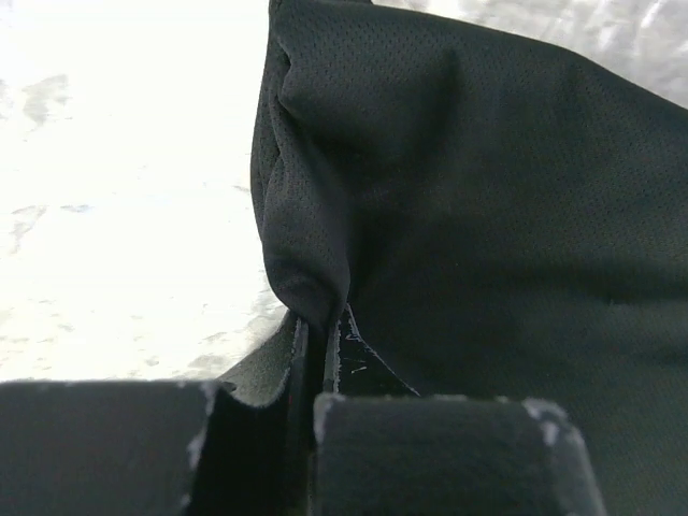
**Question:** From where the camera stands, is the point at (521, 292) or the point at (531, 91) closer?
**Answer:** The point at (531, 91).

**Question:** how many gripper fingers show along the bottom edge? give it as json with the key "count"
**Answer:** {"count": 2}

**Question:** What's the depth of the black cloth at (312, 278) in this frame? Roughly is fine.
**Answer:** About 5 inches.

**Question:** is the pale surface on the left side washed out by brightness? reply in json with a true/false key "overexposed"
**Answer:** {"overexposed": true}

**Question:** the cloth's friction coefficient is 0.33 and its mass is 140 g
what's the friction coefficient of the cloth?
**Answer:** 0.33

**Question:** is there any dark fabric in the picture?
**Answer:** yes, there is

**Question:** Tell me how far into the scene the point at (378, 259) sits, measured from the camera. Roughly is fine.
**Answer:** About 6 inches.

